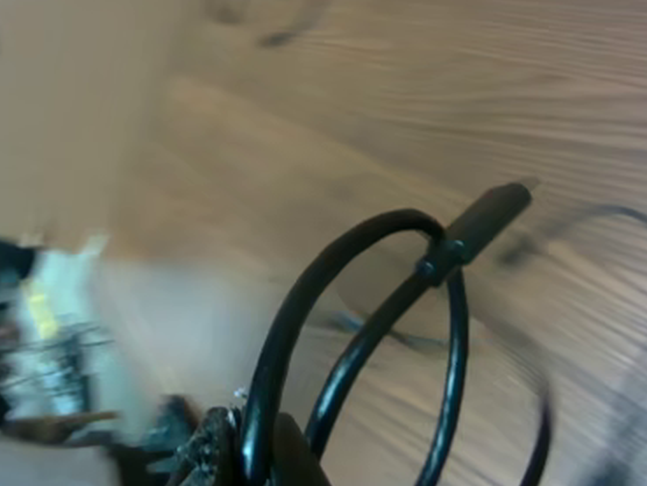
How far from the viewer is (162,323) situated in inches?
30.67

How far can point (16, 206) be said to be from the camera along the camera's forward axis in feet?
2.903

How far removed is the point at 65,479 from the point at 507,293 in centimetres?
37.8

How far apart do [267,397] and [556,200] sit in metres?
0.412

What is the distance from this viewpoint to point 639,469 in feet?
1.223

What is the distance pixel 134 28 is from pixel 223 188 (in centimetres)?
35.1

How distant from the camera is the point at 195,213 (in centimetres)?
79.2

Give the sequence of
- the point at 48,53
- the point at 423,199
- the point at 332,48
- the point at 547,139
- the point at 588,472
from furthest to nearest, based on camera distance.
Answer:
the point at 48,53
the point at 332,48
the point at 423,199
the point at 547,139
the point at 588,472

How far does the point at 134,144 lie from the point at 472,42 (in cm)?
63.5

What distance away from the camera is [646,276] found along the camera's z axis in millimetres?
397

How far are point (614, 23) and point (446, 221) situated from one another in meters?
0.197

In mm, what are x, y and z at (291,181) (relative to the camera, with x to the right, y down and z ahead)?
(-38, -72, 663)

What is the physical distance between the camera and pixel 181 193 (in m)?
0.832

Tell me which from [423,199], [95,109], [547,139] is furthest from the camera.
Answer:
[95,109]

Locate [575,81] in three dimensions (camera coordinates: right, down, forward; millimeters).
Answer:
(196, -127, 463)

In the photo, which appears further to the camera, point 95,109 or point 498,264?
point 95,109

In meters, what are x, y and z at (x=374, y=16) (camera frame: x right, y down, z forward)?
(0.056, -0.254, 0.641)

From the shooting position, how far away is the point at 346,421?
1.736 ft

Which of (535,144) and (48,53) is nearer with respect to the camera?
(535,144)

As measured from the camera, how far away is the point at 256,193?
706 millimetres

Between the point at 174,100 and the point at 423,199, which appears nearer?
the point at 423,199

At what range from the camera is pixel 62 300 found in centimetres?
103.6

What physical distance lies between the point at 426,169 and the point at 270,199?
0.217m
